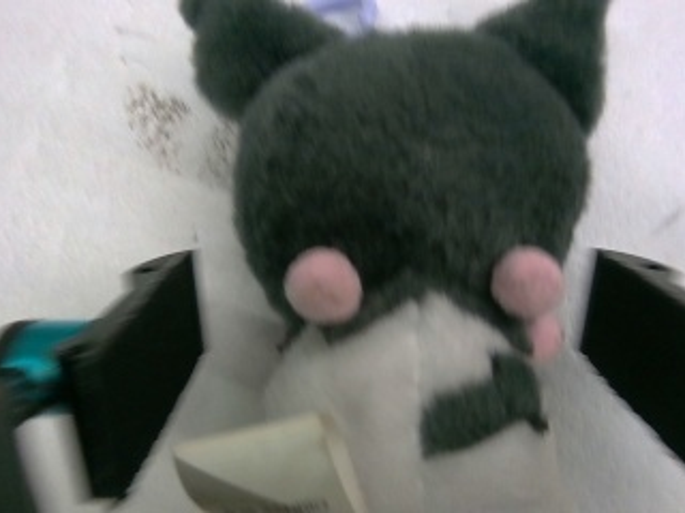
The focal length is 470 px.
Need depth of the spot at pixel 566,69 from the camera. Its depth is about 8.6 cm.
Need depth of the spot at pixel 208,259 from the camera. Its depth is about 12.1 cm.
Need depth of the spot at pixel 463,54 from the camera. Its depth is about 7.7 cm.
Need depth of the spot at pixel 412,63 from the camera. Its depth is about 7.6 cm.
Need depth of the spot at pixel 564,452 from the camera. Its depth is about 10.1 cm.
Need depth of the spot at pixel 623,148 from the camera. Its depth is about 11.7 cm.
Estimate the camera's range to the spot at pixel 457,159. 7.4 cm or so.
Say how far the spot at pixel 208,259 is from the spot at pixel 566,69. My estimate is 9.2 cm.
